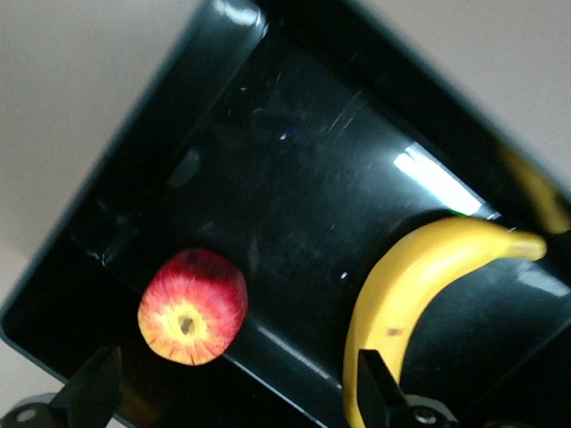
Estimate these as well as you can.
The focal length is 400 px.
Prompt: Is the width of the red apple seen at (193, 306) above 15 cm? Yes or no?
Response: No

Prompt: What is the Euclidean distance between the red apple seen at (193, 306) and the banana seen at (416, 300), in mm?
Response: Around 138 mm.

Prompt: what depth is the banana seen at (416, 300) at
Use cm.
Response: It's 25.1 cm away.

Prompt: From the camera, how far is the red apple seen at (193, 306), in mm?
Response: Close to 237 mm.

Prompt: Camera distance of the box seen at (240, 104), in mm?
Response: About 269 mm from the camera.

